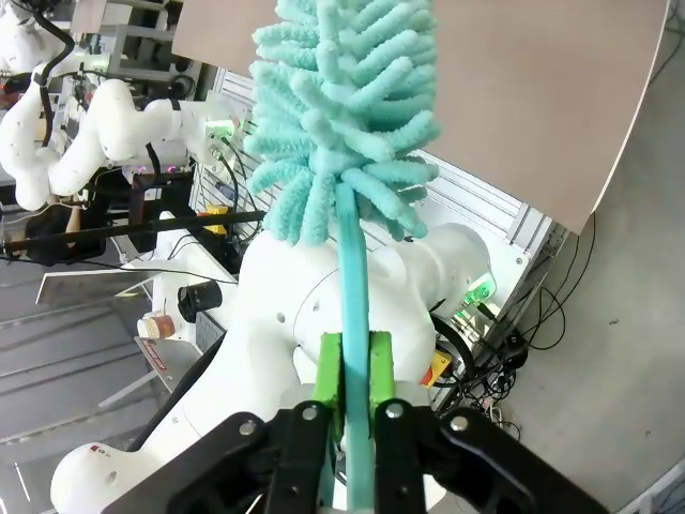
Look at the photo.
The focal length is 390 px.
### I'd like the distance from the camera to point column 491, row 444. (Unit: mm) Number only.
84

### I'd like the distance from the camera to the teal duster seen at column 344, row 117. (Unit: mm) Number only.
116

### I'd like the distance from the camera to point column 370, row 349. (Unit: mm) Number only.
131

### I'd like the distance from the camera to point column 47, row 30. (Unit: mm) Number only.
552

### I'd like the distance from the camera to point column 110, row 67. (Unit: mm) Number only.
1769

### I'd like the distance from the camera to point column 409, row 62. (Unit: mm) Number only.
112

